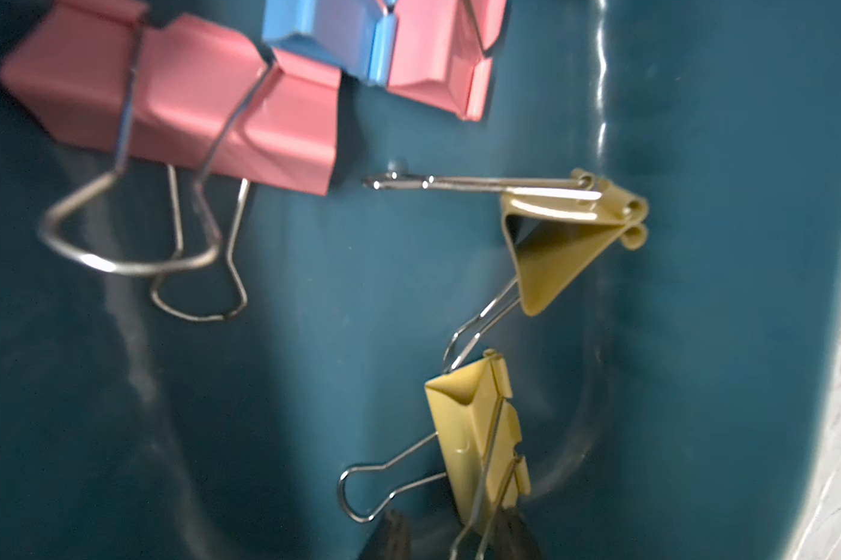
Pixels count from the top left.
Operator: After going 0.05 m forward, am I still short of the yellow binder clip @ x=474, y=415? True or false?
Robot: false
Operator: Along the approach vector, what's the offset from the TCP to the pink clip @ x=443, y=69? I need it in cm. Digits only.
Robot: 3.9
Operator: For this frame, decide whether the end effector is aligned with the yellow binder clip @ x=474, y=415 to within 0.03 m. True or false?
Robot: true
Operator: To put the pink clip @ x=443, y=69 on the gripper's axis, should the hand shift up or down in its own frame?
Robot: up
